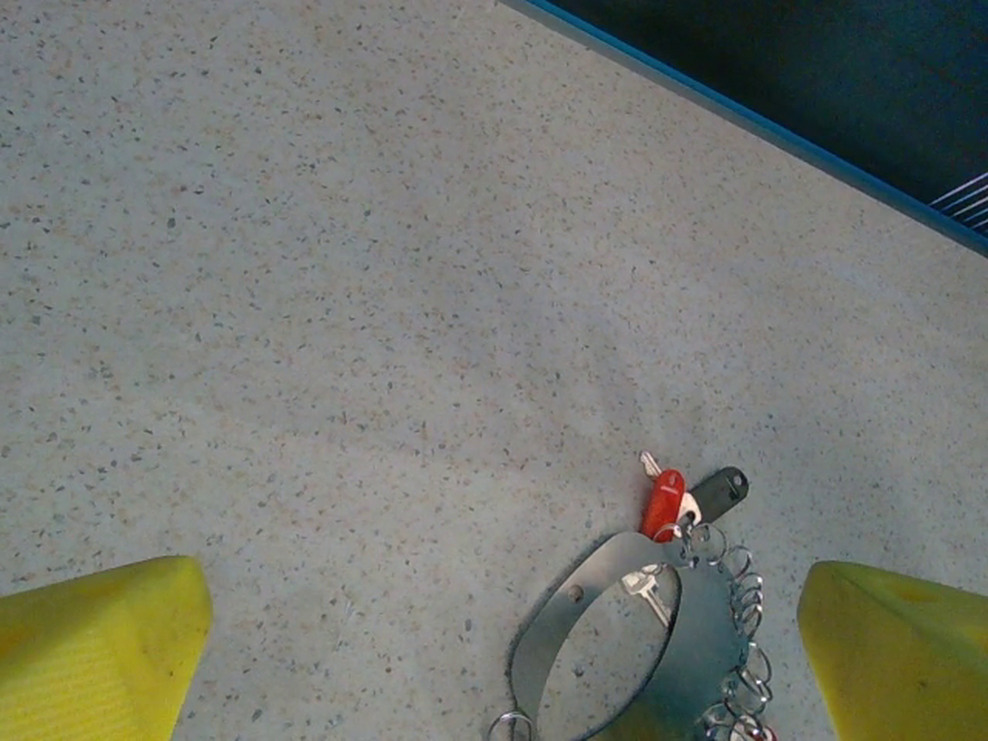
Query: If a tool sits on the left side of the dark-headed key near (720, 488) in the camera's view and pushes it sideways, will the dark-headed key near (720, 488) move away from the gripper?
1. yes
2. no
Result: 1. yes
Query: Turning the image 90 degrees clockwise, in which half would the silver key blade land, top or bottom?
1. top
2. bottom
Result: 2. bottom
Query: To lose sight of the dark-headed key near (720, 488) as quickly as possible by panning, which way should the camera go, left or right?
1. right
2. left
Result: 2. left
